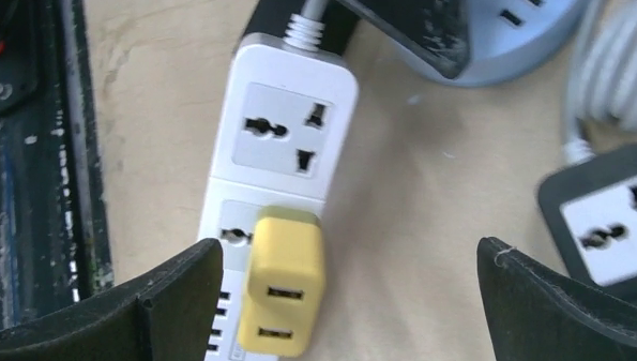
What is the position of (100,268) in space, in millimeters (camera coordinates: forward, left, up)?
(333, 151, -61)

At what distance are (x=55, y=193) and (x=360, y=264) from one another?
25.4 cm

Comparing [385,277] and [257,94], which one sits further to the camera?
[385,277]

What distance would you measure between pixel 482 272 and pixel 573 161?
3.50 inches

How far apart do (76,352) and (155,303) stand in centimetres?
2.8

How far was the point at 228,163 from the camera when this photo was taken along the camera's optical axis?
18.9cm

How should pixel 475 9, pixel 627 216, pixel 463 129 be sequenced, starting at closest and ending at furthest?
pixel 627 216 → pixel 475 9 → pixel 463 129

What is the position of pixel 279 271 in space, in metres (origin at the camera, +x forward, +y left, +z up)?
(0.174, 0.014, -0.034)

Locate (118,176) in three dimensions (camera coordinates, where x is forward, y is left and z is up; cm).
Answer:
(34.4, 14.3, 0.3)

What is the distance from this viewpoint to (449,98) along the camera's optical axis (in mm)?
243

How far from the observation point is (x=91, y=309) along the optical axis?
93mm

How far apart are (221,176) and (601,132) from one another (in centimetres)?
17.1

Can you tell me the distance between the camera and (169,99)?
1.104 feet

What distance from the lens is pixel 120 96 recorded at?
36.1 cm

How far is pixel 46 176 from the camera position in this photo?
37.3 cm

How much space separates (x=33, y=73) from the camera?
39.2cm

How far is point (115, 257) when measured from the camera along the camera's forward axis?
0.328 meters

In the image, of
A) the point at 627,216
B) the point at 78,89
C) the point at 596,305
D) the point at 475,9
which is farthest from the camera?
the point at 78,89

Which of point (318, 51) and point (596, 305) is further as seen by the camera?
point (318, 51)

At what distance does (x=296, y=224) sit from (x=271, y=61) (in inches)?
2.49

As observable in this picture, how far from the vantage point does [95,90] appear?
37.6 cm

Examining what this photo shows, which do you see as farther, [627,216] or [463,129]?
[463,129]

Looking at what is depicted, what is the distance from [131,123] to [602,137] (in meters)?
0.303
